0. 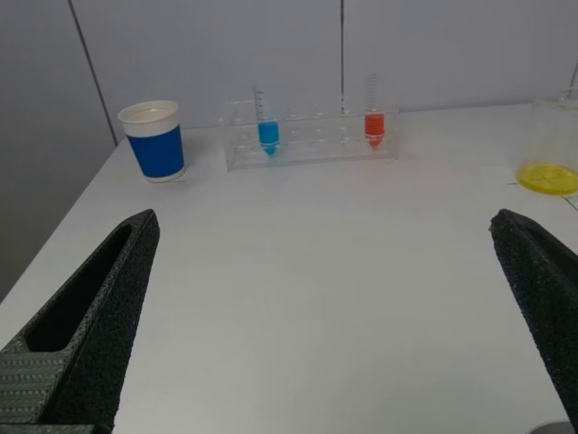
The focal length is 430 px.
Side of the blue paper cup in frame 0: left.
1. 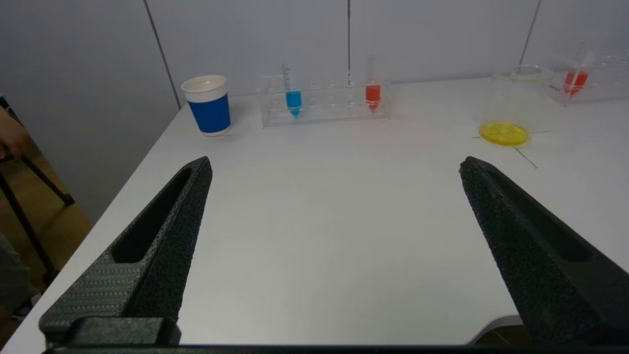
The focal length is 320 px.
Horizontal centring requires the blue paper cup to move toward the right.
